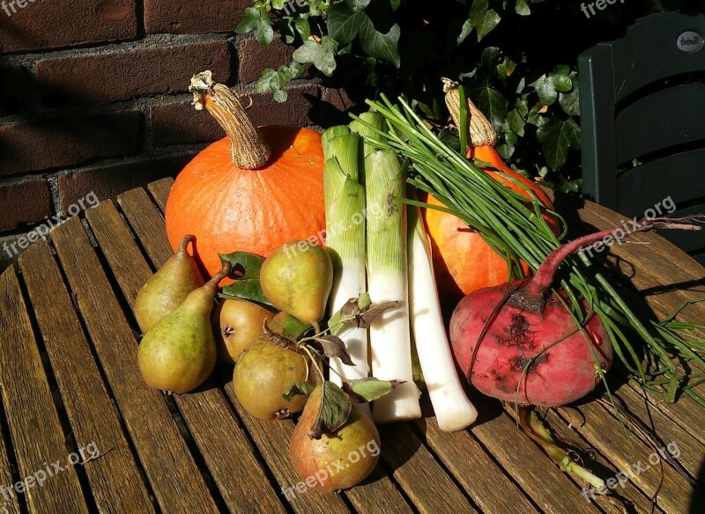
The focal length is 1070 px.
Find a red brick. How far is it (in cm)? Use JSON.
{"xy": [129, 72], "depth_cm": 124.3}
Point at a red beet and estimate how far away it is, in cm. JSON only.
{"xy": [533, 334], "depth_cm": 86.3}
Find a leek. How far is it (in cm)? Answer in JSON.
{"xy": [389, 287], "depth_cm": 90.5}
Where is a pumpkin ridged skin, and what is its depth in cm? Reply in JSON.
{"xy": [249, 198], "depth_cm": 99.3}
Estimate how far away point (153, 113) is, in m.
1.28
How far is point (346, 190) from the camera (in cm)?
92.9
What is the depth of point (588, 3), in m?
1.28
